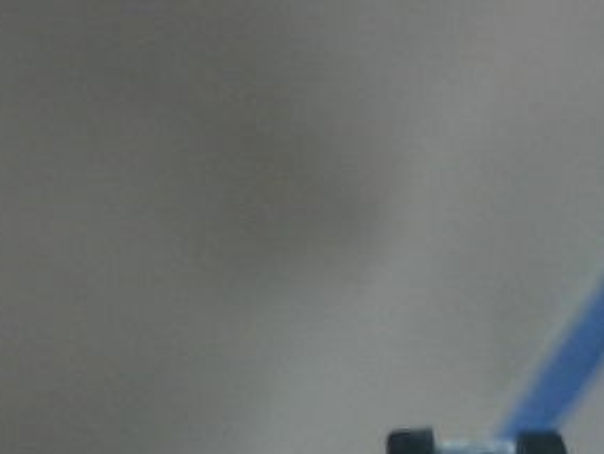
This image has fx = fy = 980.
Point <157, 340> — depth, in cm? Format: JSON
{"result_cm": 19.0}
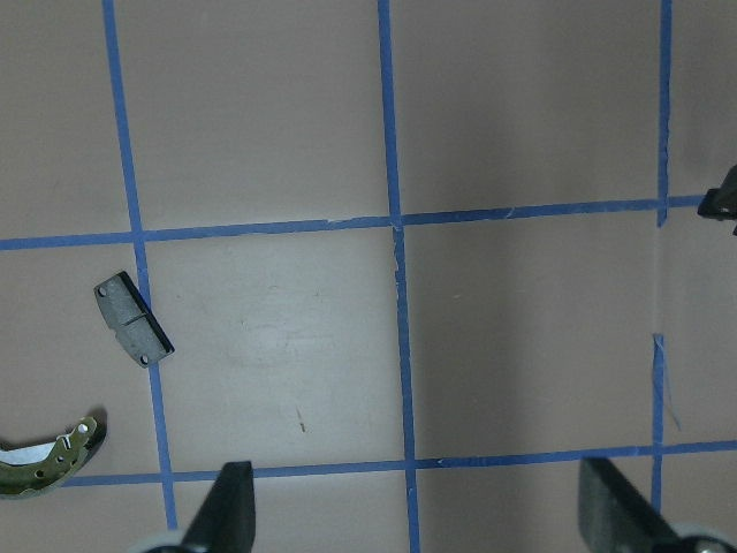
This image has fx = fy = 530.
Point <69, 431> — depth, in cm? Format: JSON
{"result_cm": 52.1}
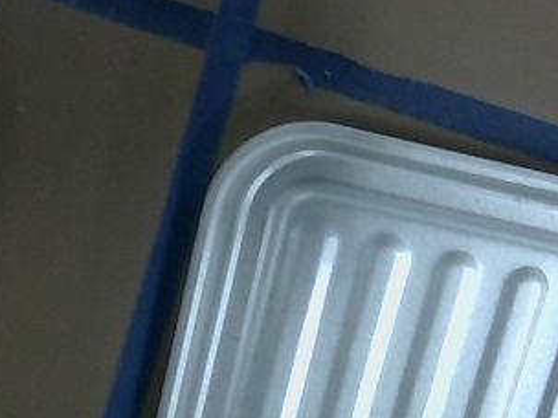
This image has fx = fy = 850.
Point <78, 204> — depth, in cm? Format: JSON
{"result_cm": 23.6}
